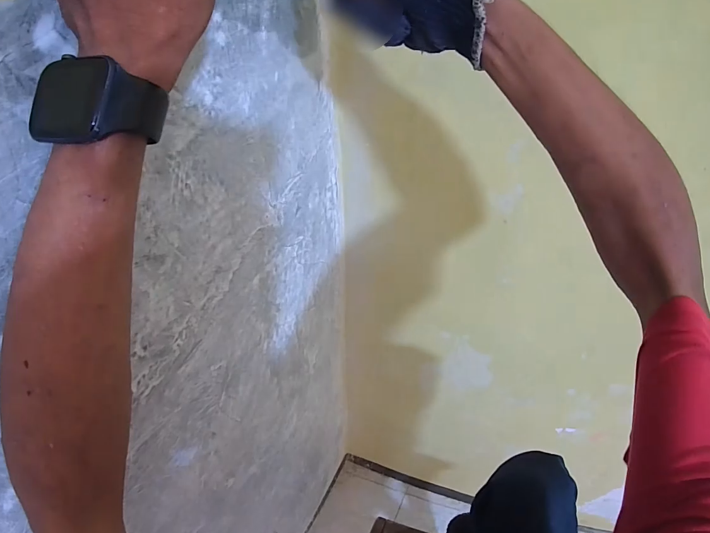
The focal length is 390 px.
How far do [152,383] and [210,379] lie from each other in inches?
3.52

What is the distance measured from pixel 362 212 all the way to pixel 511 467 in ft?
1.38

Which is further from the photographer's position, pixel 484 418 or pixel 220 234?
pixel 484 418

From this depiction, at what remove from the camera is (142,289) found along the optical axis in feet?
0.81

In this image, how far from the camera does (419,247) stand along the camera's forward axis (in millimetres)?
603

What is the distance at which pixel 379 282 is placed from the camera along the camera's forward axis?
695mm

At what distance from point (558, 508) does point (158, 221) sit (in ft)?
1.56

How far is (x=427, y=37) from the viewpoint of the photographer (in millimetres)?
217

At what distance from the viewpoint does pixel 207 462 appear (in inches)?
15.61

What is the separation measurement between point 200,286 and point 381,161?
0.31 metres

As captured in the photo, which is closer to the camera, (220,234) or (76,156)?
(76,156)

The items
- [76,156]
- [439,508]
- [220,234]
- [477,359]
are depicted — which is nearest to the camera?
[76,156]

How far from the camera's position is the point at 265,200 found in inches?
15.05

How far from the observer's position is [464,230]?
1.784ft

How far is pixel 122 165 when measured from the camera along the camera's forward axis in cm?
13.6

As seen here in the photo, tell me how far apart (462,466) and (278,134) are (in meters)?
1.07

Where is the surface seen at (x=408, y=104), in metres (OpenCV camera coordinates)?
(0.069, -0.197, 0.443)

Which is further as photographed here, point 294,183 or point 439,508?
point 439,508

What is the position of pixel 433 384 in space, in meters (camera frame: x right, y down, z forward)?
(0.181, 0.264, 0.837)

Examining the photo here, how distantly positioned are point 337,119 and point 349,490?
1.44m

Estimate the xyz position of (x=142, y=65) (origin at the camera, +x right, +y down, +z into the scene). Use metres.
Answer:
(-0.087, -0.087, 0.129)

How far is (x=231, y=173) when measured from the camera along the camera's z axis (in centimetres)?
31.5

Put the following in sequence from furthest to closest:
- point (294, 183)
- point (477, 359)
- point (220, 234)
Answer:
1. point (477, 359)
2. point (294, 183)
3. point (220, 234)
